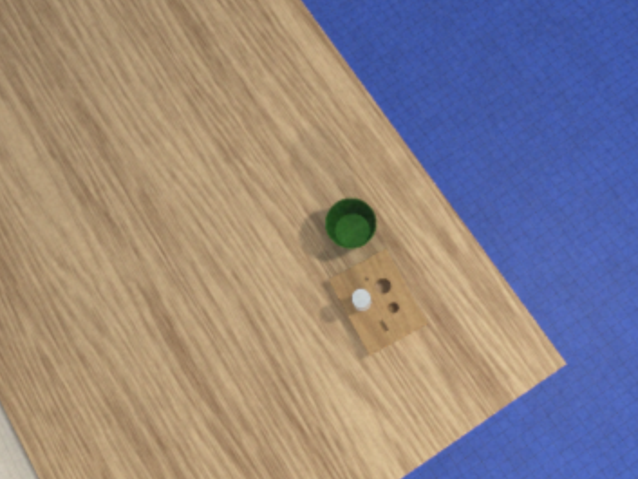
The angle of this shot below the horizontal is 78°.
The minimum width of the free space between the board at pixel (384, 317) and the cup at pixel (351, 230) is 0.02 metres.
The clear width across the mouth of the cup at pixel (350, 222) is 0.07 metres.
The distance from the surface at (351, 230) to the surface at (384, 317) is 0.13 metres.
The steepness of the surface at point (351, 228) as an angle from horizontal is 0°.
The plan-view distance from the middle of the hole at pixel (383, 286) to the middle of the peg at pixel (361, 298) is 0.04 metres.
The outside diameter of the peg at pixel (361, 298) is 0.02 metres.
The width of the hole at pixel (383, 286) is 0.02 metres.
